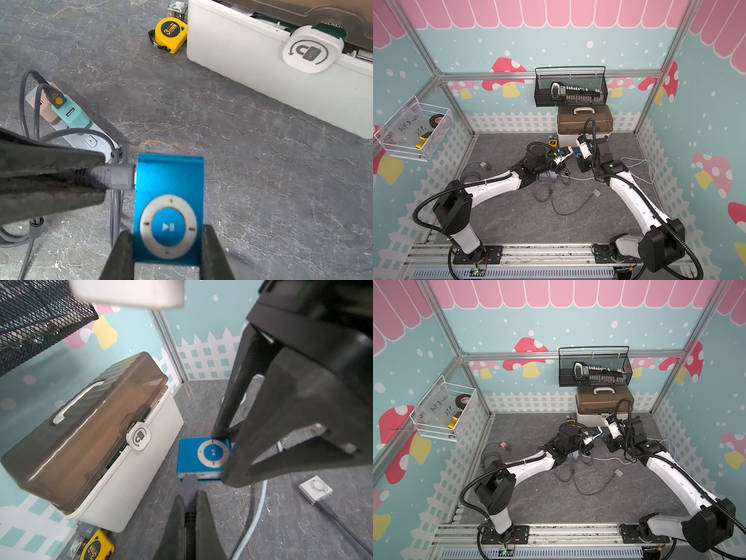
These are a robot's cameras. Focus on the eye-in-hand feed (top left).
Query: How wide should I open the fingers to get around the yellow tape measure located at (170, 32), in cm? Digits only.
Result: 6.3
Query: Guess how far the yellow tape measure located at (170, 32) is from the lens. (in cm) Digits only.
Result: 39.9
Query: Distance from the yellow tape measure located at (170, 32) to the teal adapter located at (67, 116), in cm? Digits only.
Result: 22.4
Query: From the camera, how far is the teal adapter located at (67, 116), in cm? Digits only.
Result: 29.2
